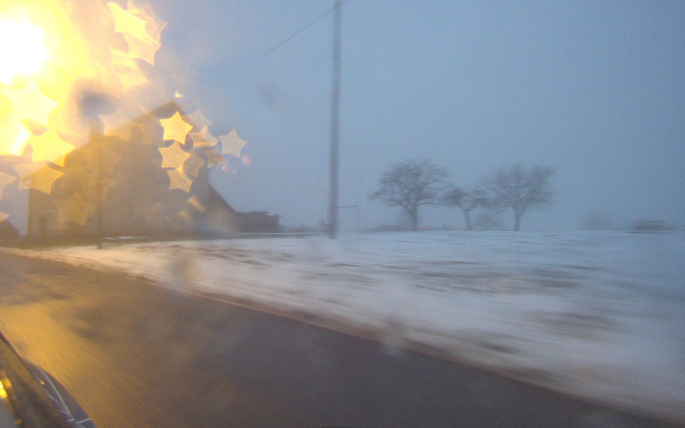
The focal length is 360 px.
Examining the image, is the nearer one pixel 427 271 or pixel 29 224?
pixel 427 271

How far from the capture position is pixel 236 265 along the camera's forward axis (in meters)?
9.77

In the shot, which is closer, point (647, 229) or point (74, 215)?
point (74, 215)

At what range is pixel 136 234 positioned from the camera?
89.4ft

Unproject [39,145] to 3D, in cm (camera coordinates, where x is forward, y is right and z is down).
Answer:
(211, -177, -39)

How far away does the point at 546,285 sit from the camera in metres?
6.18

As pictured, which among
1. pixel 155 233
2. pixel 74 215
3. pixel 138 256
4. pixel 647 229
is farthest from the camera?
pixel 647 229

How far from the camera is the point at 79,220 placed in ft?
79.6

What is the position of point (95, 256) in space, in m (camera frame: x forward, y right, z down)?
(14.13, -9.59, 1.71)

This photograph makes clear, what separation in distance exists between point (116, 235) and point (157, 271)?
1960cm

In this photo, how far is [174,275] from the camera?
30.6 feet

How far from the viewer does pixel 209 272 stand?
9344mm

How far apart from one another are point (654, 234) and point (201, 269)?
44857 millimetres

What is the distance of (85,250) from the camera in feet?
58.1

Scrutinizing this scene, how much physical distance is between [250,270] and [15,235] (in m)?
42.0

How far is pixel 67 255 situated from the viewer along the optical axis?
51.5 feet

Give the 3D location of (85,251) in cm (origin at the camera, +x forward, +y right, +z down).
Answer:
(1721, -1220, 183)

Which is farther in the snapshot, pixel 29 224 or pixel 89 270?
pixel 29 224

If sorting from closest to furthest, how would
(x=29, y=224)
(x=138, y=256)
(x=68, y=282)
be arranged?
(x=68, y=282)
(x=138, y=256)
(x=29, y=224)

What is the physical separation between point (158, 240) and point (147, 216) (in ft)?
14.5

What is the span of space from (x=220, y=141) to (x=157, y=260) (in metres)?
10.5

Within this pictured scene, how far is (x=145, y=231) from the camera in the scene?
27692 mm

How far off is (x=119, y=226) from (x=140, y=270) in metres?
18.9
